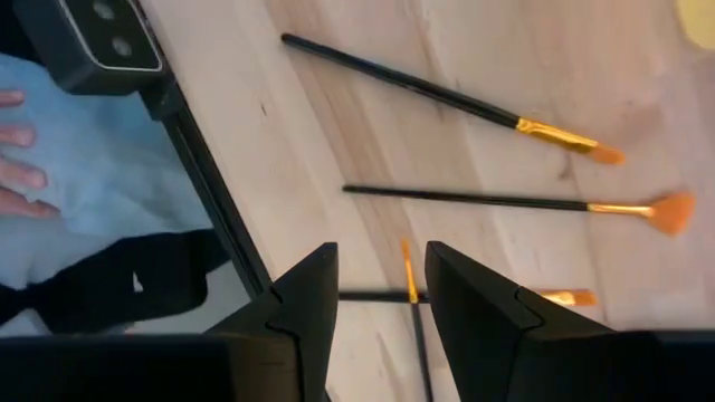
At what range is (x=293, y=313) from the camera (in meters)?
0.065

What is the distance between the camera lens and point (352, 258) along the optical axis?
0.717 feet

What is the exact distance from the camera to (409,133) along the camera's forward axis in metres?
0.194

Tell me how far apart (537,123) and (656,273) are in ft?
0.340

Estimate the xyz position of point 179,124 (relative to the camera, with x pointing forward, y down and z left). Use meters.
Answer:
(0.217, -0.044, 0.105)

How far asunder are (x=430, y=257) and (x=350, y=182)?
107mm

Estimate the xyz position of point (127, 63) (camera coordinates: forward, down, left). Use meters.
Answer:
(0.177, -0.066, 0.112)

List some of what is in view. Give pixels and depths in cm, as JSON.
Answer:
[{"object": "fan brush", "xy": [503, 201], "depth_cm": 19.3}, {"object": "black frame rail", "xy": [212, 190], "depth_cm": 22.4}]

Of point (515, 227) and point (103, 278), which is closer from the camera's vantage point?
point (515, 227)

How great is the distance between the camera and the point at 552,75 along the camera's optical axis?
0.176 metres

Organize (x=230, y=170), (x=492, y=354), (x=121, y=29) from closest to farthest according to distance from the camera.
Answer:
(x=492, y=354)
(x=121, y=29)
(x=230, y=170)

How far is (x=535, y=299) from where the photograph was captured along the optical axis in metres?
0.071

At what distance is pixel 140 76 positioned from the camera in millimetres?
185

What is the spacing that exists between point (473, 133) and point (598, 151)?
62 mm

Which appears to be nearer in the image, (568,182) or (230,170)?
(568,182)

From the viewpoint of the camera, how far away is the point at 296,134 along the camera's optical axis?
20.5cm

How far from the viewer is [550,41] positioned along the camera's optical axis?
6.78 inches

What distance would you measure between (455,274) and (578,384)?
38 millimetres
